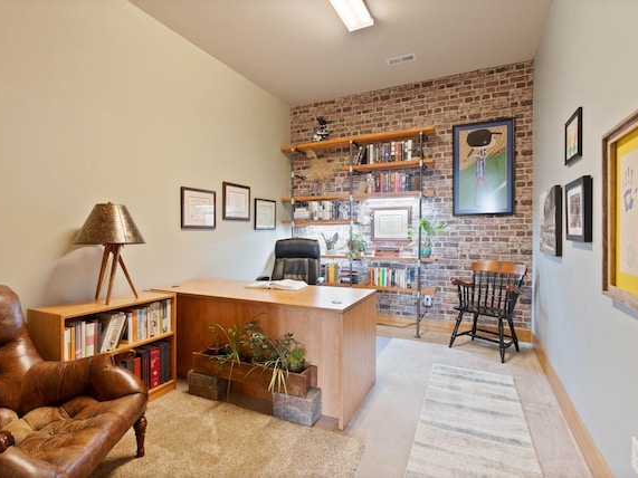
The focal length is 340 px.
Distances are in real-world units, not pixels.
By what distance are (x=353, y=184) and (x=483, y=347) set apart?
2.56 m

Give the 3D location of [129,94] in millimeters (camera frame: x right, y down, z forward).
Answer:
(-1592, -1210, 2810)

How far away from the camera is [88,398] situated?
1.72 meters

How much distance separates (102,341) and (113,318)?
6.3 inches

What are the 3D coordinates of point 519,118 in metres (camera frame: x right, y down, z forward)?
(2.27, -1.37, 3.98)

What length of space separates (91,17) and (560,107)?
3.61 m

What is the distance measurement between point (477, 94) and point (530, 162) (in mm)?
1015

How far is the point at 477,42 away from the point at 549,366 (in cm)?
311

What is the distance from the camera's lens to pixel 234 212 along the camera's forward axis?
4.04 metres

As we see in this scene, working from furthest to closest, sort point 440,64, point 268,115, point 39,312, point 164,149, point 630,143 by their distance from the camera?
point 268,115
point 440,64
point 164,149
point 39,312
point 630,143

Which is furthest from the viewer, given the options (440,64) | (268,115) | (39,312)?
(268,115)

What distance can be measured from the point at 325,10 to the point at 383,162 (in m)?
1.95

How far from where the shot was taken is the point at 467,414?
2.33 meters

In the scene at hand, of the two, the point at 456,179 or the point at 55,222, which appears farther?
the point at 456,179

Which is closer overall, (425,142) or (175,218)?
(175,218)

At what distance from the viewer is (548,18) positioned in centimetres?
308

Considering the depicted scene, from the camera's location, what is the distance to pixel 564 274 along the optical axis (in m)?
2.47

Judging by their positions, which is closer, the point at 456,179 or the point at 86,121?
the point at 86,121

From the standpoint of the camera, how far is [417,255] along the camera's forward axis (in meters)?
4.37

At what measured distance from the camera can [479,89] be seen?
4.15 meters

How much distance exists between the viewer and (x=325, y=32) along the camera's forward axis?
3295 mm

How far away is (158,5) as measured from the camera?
2831 millimetres

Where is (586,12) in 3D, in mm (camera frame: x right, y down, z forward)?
(1541, -1308, 2037)
